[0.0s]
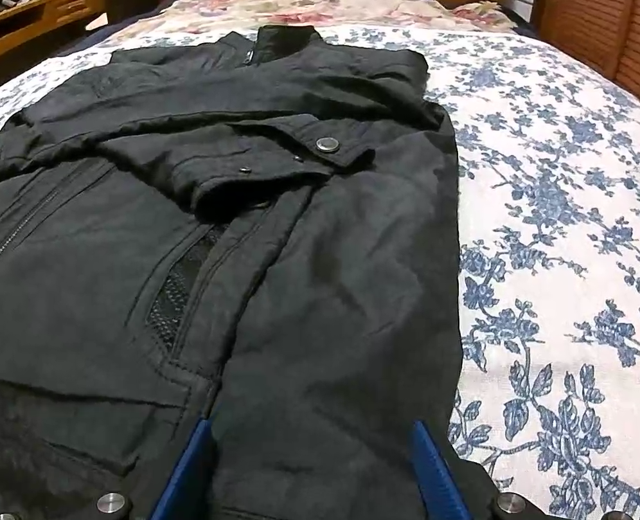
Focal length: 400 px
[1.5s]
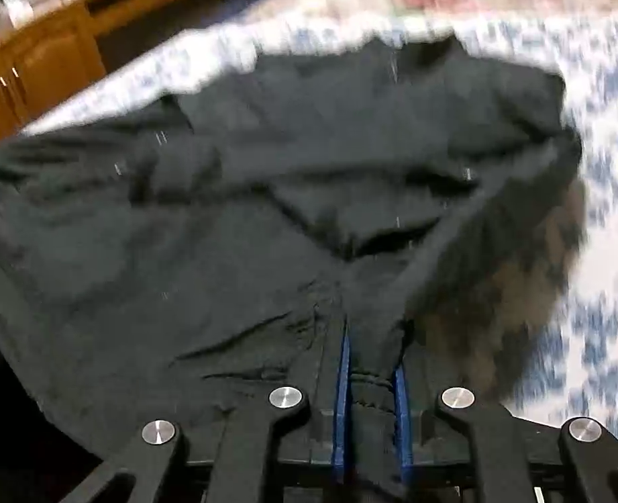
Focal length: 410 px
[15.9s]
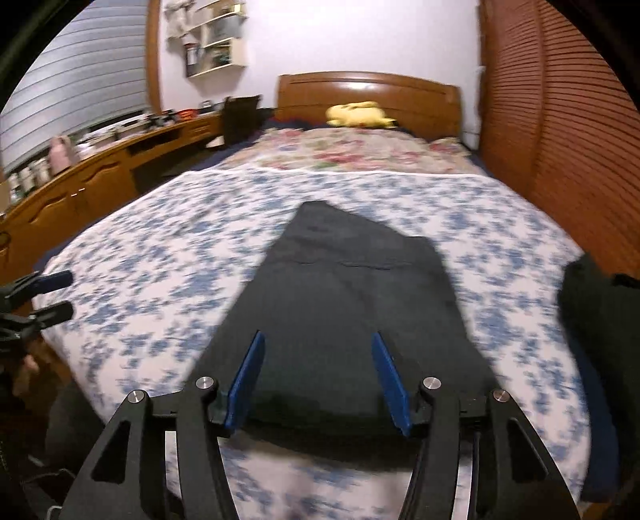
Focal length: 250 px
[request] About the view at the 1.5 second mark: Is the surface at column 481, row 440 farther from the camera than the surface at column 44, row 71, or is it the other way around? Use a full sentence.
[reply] Checking the surface at column 481, row 440 against the surface at column 44, row 71, the farther from the camera turns out to be the surface at column 44, row 71.
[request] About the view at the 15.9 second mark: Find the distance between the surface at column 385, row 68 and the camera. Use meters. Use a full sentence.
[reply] The distance between the camera and the surface at column 385, row 68 comes out to 1.341 m.
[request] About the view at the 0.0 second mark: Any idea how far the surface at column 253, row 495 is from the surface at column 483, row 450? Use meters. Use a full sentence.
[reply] The surface at column 483, row 450 lies at a distance from the surface at column 253, row 495 of about 0.076 m.
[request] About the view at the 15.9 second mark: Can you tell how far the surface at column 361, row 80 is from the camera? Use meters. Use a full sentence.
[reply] Looking through the camera, the surface at column 361, row 80 is about 1.418 m away.
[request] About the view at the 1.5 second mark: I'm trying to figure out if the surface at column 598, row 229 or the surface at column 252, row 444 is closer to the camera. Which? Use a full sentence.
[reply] The surface at column 598, row 229 and the surface at column 252, row 444 differ in depth, and the closer of them is the surface at column 252, row 444.
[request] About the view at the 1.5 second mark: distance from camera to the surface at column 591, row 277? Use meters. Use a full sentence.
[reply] Along the camera's viewing axis, the surface at column 591, row 277 is 0.227 m out.
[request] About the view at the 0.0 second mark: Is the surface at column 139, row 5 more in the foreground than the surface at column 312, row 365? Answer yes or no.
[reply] No
